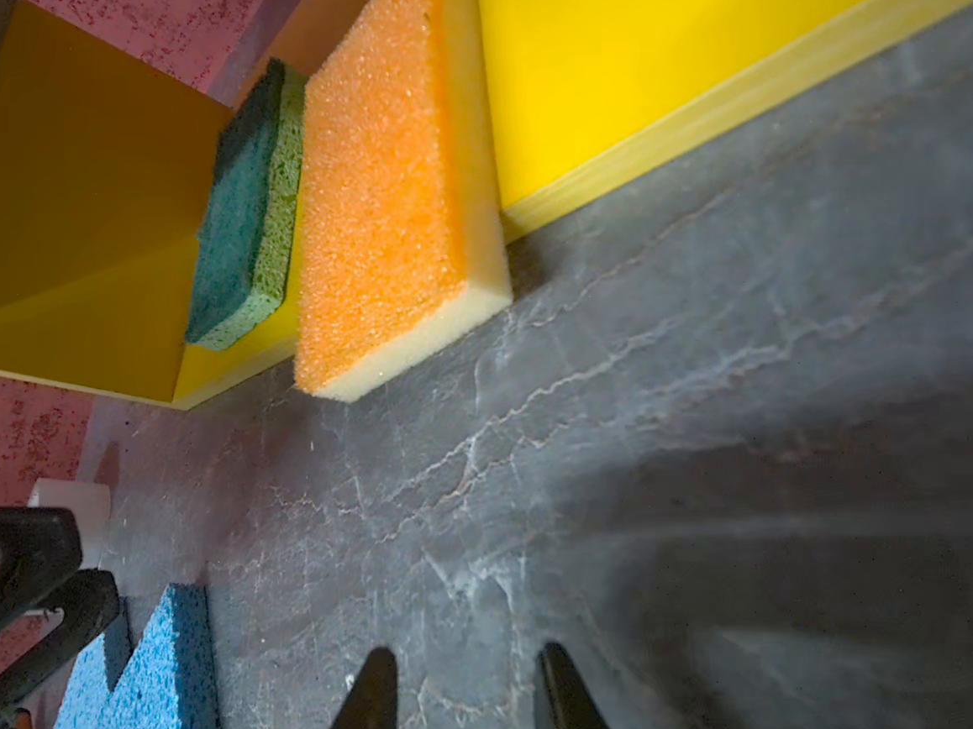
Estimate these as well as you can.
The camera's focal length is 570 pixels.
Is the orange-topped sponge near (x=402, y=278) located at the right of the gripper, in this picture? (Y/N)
N
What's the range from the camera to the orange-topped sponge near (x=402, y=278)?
around 0.136 meters
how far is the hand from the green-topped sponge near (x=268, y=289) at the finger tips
around 0.172 meters
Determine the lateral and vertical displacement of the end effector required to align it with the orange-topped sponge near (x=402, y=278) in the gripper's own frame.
left: 0.011 meters, then up: 0.041 meters
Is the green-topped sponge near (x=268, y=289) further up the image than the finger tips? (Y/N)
Y
